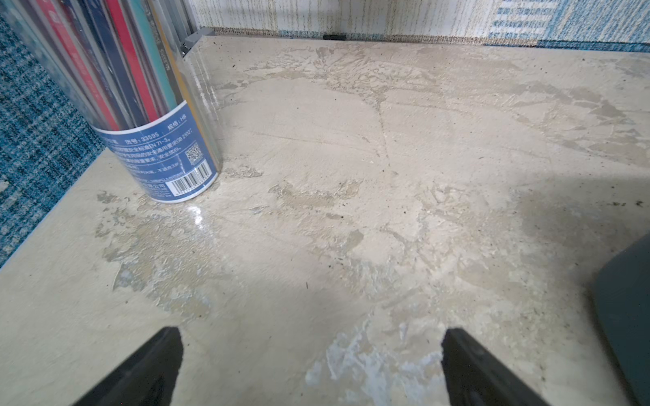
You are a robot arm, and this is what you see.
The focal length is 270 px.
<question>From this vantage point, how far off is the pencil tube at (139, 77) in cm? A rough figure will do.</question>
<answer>15 cm</answer>
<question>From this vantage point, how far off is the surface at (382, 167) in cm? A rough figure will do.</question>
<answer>23 cm</answer>
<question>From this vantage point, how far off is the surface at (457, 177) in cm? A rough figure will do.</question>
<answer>22 cm</answer>
